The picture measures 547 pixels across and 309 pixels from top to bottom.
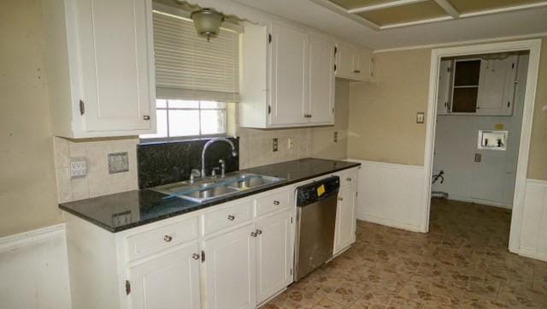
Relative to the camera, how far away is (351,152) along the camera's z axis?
4707 mm

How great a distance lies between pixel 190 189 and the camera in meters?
2.36

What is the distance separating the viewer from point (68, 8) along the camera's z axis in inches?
64.1

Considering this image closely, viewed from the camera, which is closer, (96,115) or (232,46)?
(96,115)

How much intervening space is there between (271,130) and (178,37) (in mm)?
1326

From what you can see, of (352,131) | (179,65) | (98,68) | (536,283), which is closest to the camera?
(98,68)

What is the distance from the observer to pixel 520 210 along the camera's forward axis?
11.5ft

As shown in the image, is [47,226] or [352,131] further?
[352,131]

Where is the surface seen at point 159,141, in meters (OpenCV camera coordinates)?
(-0.86, -0.10, 2.46)

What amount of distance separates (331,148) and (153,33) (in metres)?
2.80

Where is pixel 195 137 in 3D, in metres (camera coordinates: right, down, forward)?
(-0.66, -0.14, 2.74)

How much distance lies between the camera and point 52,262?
1.95 meters

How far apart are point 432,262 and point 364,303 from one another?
1.15m

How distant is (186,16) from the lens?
2430 mm

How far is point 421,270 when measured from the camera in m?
3.14

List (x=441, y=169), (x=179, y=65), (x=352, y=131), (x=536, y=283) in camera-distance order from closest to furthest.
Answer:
(x=179, y=65) < (x=536, y=283) < (x=352, y=131) < (x=441, y=169)

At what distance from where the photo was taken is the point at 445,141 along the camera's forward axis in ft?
18.5

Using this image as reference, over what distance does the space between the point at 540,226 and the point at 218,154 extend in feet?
11.2

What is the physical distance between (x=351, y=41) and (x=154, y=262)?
3181mm

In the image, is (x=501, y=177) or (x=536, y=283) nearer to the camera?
(x=536, y=283)

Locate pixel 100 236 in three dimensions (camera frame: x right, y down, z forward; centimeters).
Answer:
(-89, 42, 167)

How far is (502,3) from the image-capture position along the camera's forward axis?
2498 millimetres

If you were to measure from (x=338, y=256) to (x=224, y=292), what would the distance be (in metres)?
1.65
